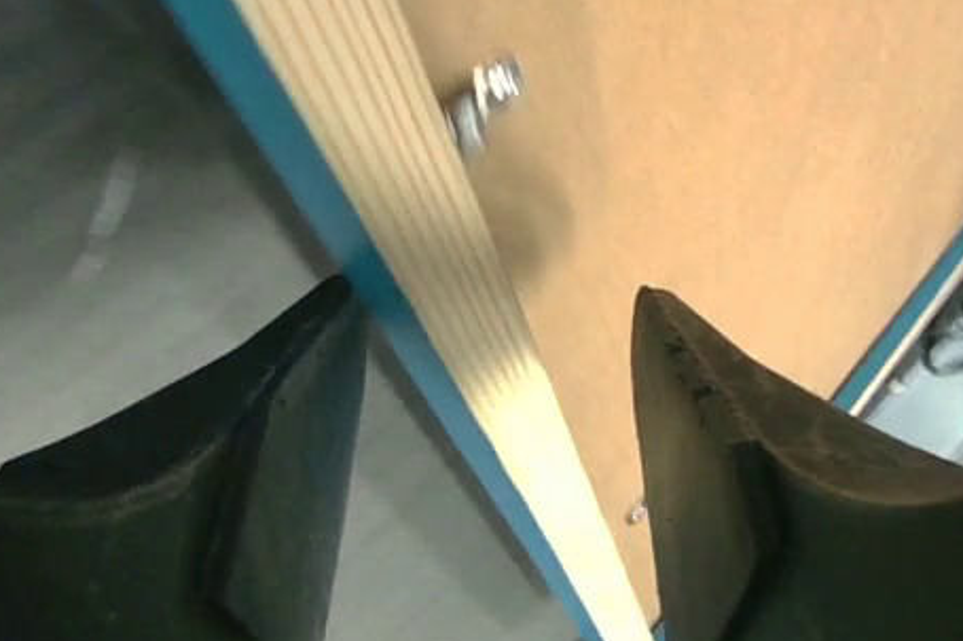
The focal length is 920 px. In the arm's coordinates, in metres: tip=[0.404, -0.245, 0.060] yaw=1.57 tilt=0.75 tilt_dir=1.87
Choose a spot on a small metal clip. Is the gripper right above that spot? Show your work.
Small metal clip: at (483, 96)
Going straight down, the gripper lands at: (484, 285)
Gap right in the image ≈ 0.014 m
Gap up in the image ≈ 0.022 m
Image right, in the arm's axes = (cos(yaw), sin(yaw)) = (cos(1.57), sin(1.57)) = (0.001, 1.000)
Image up, in the arm's axes = (-sin(yaw), cos(yaw)) = (-1.000, 0.001)
Move = gap right × image right + gap up × image up = 0.014 × (0.001, 1.000) + 0.022 × (-1.000, 0.001) = (-0.022, 0.014) m
Target = tip + move = (0.404, -0.245) + (-0.022, 0.014) = (0.382, -0.231) m
Length of the move = √((-0.022)² + 0.014²) = 0.026 m
Lined up (within 0.02 m)? 0.026 ≥ 0.02, so no
